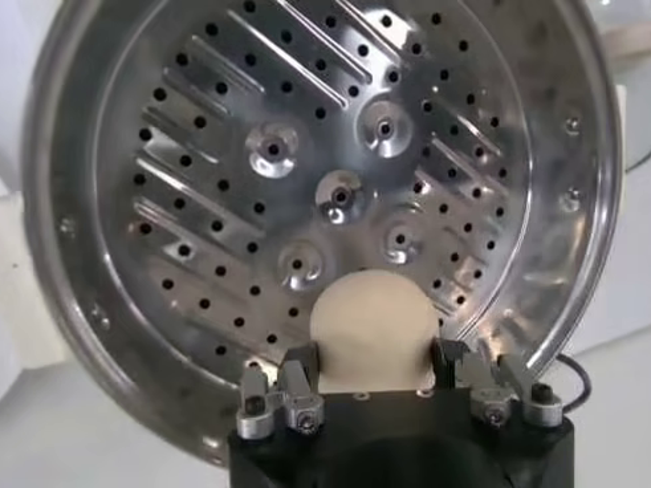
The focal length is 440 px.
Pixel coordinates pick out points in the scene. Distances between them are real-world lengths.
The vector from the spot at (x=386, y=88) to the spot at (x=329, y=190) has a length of 72 mm.
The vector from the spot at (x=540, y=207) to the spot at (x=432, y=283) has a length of 91 mm.
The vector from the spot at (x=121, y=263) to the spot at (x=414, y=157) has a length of 189 mm.
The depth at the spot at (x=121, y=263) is 252 mm.
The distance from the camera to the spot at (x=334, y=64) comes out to 261 mm.
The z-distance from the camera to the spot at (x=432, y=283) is 304 mm.
